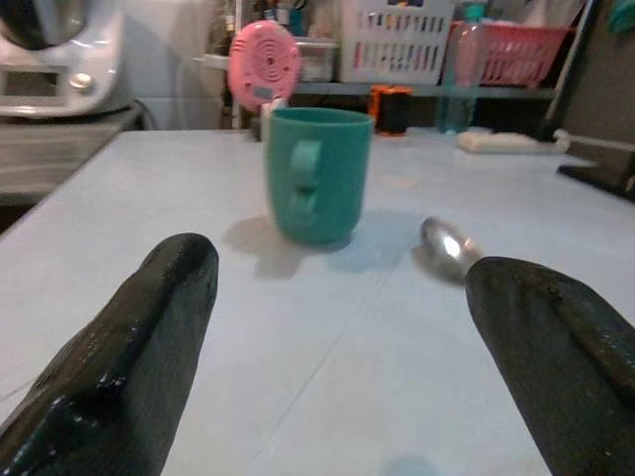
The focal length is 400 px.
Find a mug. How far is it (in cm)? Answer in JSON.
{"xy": [317, 174], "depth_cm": 26.3}
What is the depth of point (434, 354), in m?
0.206
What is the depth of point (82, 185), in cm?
43.3
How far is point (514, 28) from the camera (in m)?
0.792
